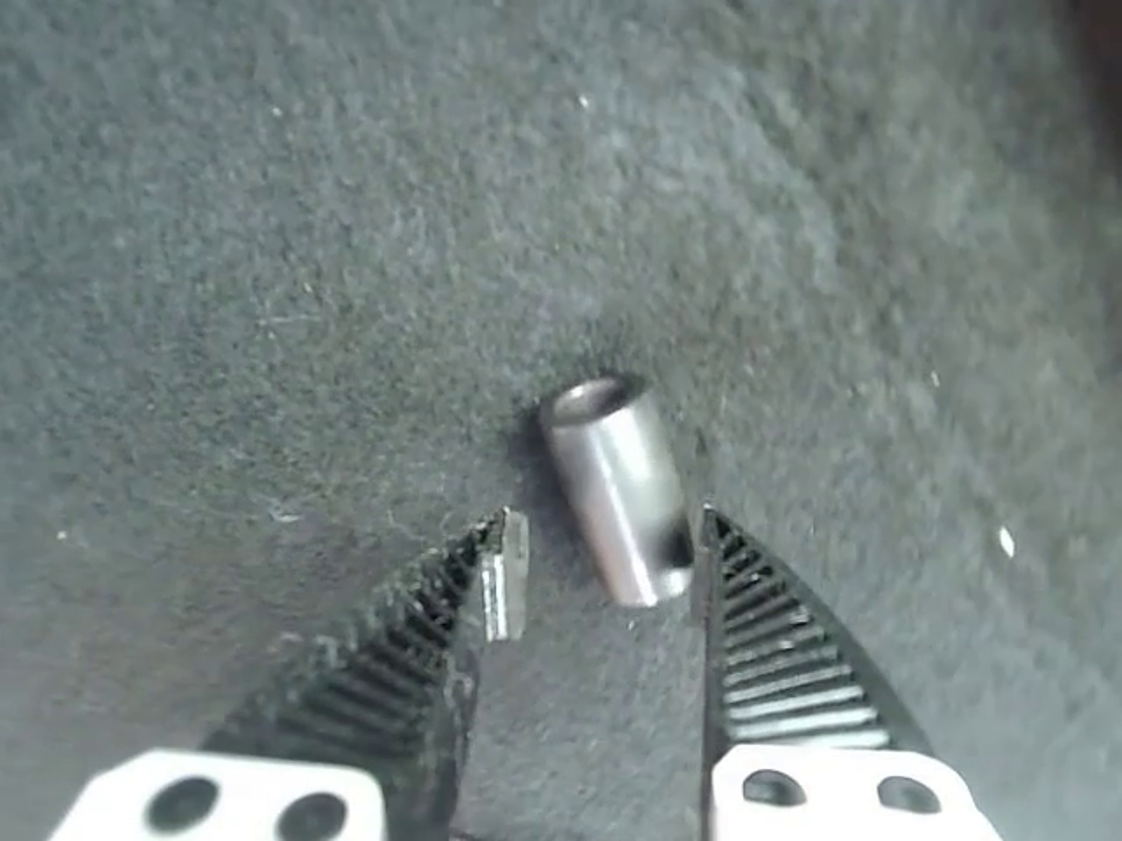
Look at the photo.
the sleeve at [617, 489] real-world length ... 3.8 centimetres
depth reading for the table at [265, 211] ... 12.0 centimetres
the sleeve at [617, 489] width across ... 1.8 centimetres
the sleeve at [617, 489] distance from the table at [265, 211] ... 6.8 centimetres
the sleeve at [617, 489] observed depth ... 11.9 centimetres
